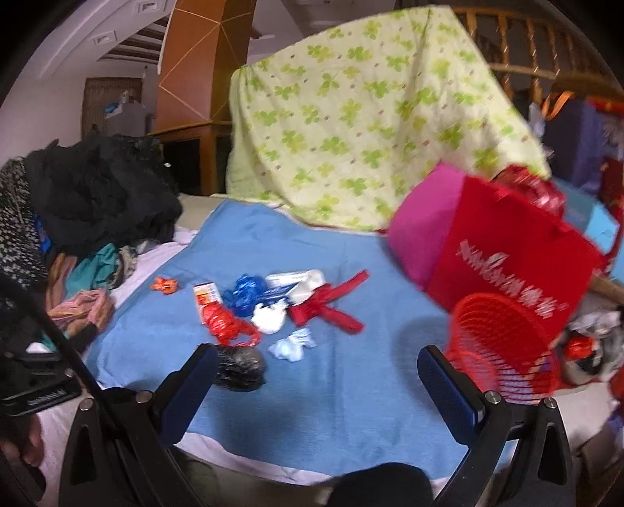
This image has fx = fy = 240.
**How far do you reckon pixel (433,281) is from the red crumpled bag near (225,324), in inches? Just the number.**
18.9

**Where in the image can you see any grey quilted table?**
No grey quilted table visible.

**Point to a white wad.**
(268,319)

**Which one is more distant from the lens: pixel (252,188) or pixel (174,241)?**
pixel (252,188)

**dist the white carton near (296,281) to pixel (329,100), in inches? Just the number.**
38.5

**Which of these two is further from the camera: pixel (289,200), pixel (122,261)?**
pixel (289,200)

